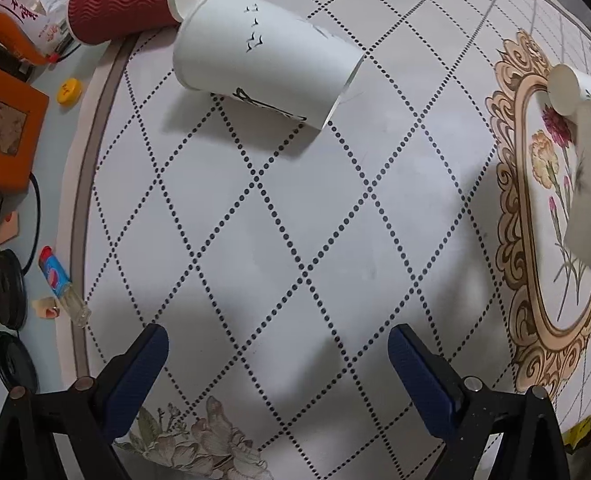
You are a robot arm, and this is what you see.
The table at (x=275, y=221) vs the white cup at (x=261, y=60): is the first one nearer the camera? no
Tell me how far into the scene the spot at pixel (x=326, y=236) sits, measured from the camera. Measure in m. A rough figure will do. about 0.16 meters
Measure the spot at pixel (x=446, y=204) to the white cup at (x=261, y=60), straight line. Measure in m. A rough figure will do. about 0.14 meters
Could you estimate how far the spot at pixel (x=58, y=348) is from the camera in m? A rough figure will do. about 0.17 meters
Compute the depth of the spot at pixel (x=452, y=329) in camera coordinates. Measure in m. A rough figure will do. about 0.15 meters
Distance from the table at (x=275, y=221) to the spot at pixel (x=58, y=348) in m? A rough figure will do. about 0.23 meters
